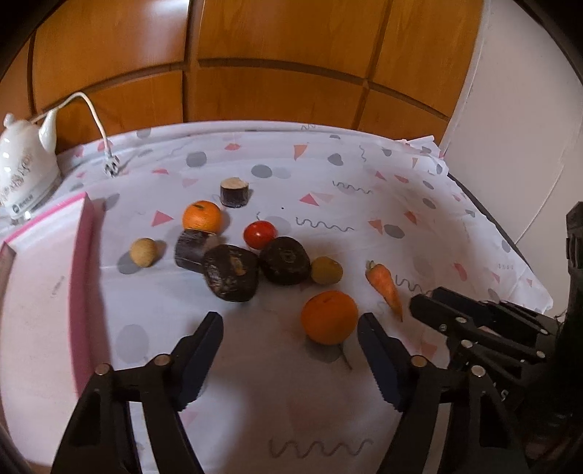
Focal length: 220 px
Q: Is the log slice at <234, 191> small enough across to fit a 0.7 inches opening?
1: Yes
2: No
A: 2
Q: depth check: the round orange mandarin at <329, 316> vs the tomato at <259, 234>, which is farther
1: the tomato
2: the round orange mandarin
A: 1
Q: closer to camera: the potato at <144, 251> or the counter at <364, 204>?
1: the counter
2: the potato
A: 2
